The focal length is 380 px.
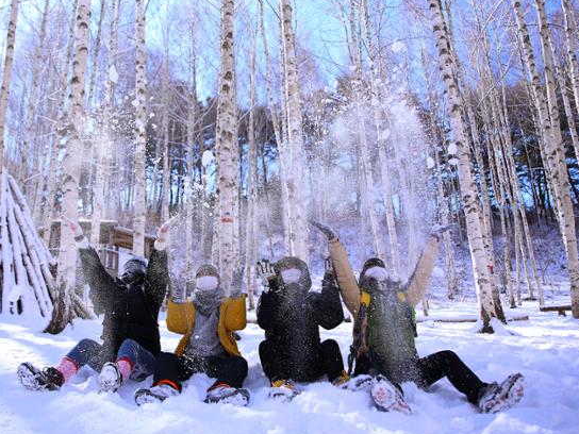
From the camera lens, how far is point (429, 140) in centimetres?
1960

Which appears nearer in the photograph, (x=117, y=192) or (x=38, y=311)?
(x=38, y=311)

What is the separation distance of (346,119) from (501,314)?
44.9ft

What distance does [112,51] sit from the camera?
31.7 feet

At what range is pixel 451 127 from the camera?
21.5 feet

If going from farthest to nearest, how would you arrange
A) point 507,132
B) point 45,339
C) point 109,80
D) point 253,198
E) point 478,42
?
1. point 253,198
2. point 507,132
3. point 478,42
4. point 109,80
5. point 45,339

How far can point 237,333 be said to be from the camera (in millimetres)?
6035

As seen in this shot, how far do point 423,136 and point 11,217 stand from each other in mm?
18866

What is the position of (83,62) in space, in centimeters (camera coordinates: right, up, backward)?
(-305, 229, -554)

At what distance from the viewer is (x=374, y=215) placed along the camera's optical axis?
35.7 ft

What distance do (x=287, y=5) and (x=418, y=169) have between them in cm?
1801

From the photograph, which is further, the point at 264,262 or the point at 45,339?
the point at 45,339

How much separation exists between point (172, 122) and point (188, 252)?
10997mm

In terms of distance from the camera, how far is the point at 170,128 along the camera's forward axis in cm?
2316

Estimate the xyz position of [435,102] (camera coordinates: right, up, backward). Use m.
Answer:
(5.82, 4.56, -15.62)

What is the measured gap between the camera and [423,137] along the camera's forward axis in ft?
68.5

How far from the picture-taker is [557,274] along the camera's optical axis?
20.3 meters

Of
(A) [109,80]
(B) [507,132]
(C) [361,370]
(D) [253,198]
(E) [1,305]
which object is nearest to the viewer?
(C) [361,370]

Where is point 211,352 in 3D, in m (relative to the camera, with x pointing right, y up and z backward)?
(-0.64, -1.10, -3.09)

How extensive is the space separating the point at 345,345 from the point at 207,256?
20.5 metres

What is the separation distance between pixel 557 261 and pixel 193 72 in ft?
69.4

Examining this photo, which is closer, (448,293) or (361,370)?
(361,370)

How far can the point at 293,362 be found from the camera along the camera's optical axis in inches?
117
